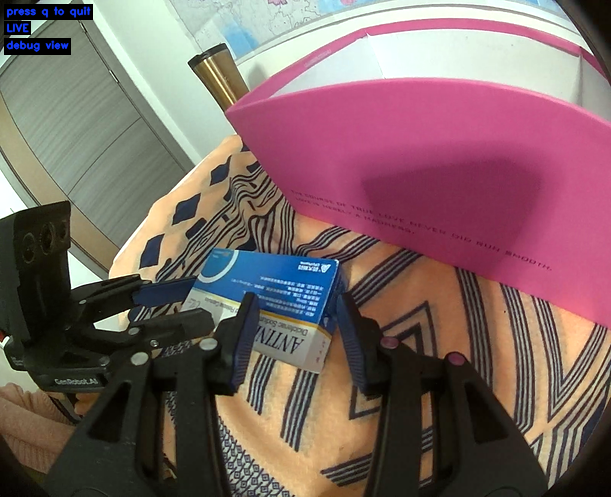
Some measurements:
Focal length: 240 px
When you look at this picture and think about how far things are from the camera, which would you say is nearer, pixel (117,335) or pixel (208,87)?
pixel (117,335)
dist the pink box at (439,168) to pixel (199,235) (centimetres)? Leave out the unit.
24.6
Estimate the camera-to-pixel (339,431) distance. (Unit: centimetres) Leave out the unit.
8.7
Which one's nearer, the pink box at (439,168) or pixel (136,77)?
pink box at (439,168)
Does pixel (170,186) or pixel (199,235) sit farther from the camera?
pixel (170,186)
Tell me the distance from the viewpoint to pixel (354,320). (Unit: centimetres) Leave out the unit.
9.3
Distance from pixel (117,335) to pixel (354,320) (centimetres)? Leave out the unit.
12.6
